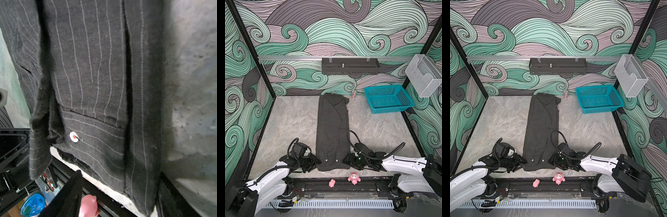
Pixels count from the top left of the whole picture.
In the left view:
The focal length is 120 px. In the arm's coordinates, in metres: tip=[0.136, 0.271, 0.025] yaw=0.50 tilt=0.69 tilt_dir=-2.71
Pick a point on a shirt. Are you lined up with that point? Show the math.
Shirt: at (89, 56)
Going straight down, the gripper lands at: (115, 176)
Error right in the picture ~ -0.026 m
Error up in the picture ~ 0.080 m
Picture right, in the arm's axes = (cos(yaw), sin(yaw)) = (cos(0.50), sin(0.50)) = (0.878, 0.479)
Picture up, in the arm's axes = (-sin(yaw), cos(yaw)) = (-0.479, 0.878)
Move = error right * picture right + error up * picture up = -0.026 * (0.878, 0.479) + 0.080 * (-0.479, 0.878) = (-0.061, 0.058) m
Goal = tip + move = (0.136, 0.271) + (-0.061, 0.058) = (0.075, 0.329) m
Length of the move = sqrt((-0.061)**2 + 0.058**2) = 0.084 m
Lined up (within 0.02 m)? 0.084 >= 0.02, so no
